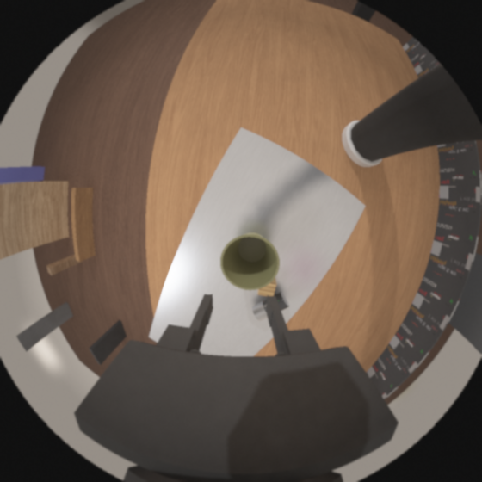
Q1. how should u move the fingers to reach the spot at pixel <353, 218> (side, height, depth)
Measure in cm.
A1. right: 20.3, up: 7.0, forward: 13.6

Q2. In gripper coordinates, how is the battery offset from the fingertips in cm?
A2. right: 3.6, down: 9.1, forward: 13.7

Q3. how to center the jaws on the spot at pixel <350, 96>? left or right, up or down, how much
Measure in cm.
A3. right: 22.5, up: 33.0

Q4. How far forward must the end effector still travel before its fingertips come level with the block in cm? Digits only.
A4. 13.2

Q5. Lateral offset, tool tip to the block in cm?
A5. right: 4.6

Q6. How far would the fingers have to move in a straight line to touch the cup in cm? Digits only.
A6. 15.6

